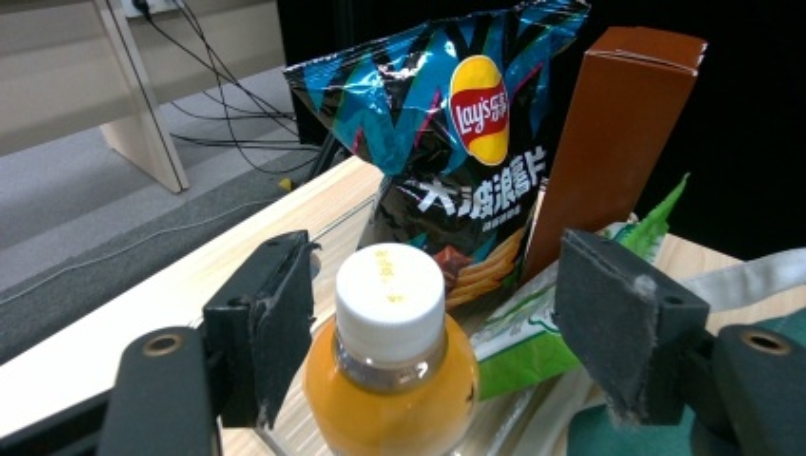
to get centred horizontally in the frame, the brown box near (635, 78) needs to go left.
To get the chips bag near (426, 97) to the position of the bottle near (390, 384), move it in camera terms 1.5 cm to the left, 10.6 cm down and 8.0 cm back.
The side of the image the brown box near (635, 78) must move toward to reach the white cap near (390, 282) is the left.
